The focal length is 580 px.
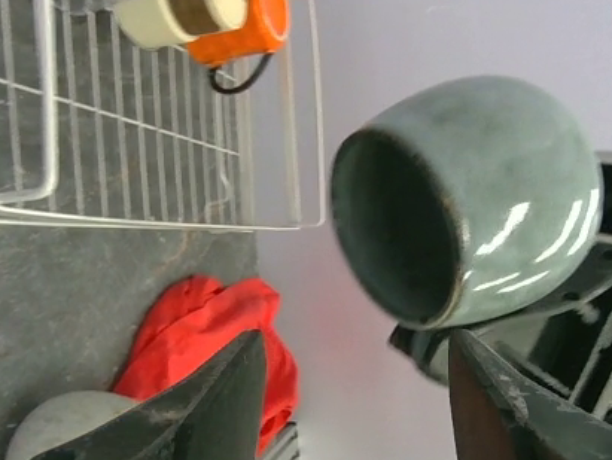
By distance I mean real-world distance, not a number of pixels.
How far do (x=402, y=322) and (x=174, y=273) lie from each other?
16.82 inches

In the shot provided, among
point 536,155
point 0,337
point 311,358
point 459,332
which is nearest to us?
point 459,332

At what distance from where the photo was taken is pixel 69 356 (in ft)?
1.519

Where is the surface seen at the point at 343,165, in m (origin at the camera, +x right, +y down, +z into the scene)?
(0.014, -0.024, 0.223)

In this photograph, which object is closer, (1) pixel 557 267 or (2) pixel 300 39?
(1) pixel 557 267

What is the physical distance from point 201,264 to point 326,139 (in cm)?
27.1

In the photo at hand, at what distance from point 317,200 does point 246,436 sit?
2.354 feet

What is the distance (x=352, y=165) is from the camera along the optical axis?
0.223 m

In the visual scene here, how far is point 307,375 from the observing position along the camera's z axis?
2.824ft

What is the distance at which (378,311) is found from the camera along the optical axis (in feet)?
2.674

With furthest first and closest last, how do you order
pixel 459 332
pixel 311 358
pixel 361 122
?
pixel 311 358 > pixel 361 122 > pixel 459 332

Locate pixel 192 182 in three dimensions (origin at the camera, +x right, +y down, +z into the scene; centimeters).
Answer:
(-12.3, -5.2, 66.0)

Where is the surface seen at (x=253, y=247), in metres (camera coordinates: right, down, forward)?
(-0.069, 0.025, 0.798)

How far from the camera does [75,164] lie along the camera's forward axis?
1.613 feet

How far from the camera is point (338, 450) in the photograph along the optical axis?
2.806 feet

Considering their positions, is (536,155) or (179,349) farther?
(179,349)

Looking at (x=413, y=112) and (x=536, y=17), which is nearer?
(x=413, y=112)

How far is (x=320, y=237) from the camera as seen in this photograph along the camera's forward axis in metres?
0.836

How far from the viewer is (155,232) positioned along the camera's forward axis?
0.588m

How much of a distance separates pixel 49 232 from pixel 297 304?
45.0 centimetres

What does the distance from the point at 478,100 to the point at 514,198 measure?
0.131 feet

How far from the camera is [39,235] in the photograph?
448 mm

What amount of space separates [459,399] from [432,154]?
0.305 feet
